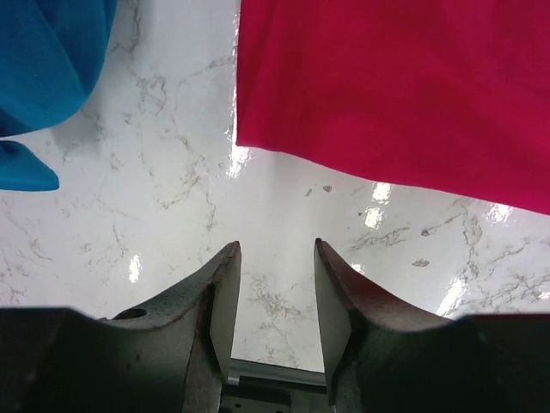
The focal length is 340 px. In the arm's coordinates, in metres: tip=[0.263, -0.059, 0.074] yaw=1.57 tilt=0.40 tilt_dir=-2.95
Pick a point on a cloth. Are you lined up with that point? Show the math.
Cloth: at (424, 94)
Spot straight below the gripper: (285, 188)
Offset right in the image ≈ 0.071 m
Offset up in the image ≈ 0.057 m
Image right, in the arm's axes = (cos(yaw), sin(yaw)) = (cos(1.57), sin(1.57)) = (0.001, 1.000)
Image up, in the arm's axes = (-sin(yaw), cos(yaw)) = (-1.000, 0.001)
Move = offset right × image right + offset up × image up = 0.071 × (0.001, 1.000) + 0.057 × (-1.000, 0.001) = (-0.057, 0.071) m
Goal = tip + move = (0.263, -0.059) + (-0.057, 0.071) = (0.206, 0.012) m
Distance to move = √((-0.057)² + 0.071²) = 0.091 m
Lined up (within 0.02 m)? 0.091 ≥ 0.02, so no
